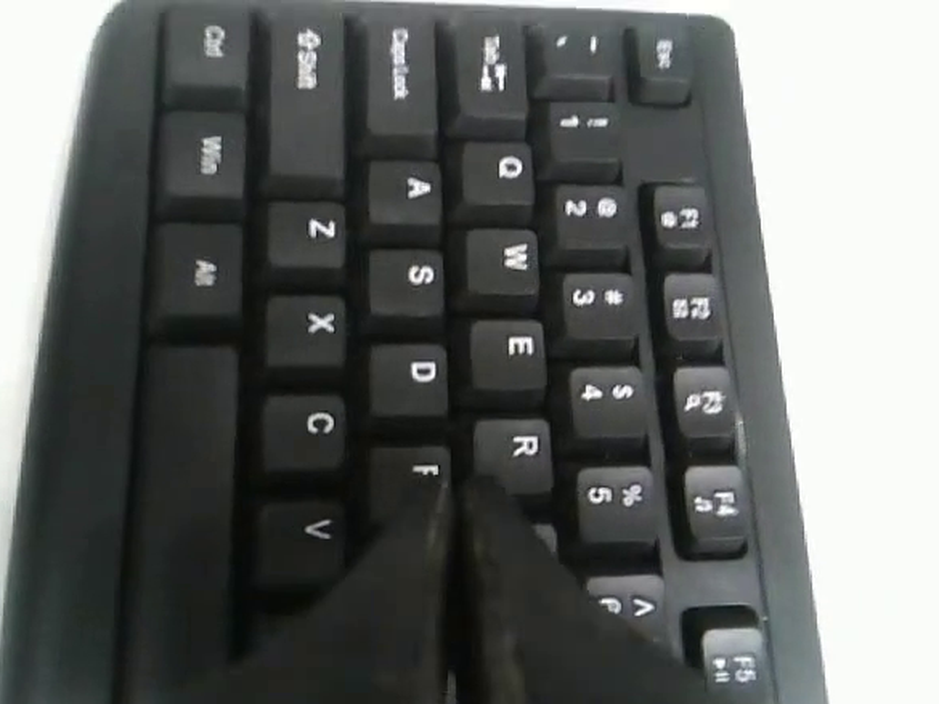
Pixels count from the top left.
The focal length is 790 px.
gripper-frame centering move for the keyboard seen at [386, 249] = Left by 0.5 in, up by 1.5 in
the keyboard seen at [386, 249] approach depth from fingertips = 2.0 in
